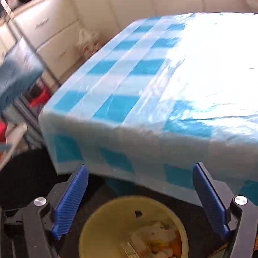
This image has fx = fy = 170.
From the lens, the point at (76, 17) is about 1354 mm away.
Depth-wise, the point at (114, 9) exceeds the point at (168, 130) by 1001 mm.
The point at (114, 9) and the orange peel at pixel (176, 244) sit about 1557 mm from each other.
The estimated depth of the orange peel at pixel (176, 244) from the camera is 411 mm.
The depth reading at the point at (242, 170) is 165 mm.
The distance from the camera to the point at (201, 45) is 301 mm.
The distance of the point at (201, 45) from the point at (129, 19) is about 1189 mm.
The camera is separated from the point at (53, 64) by 1283 mm.
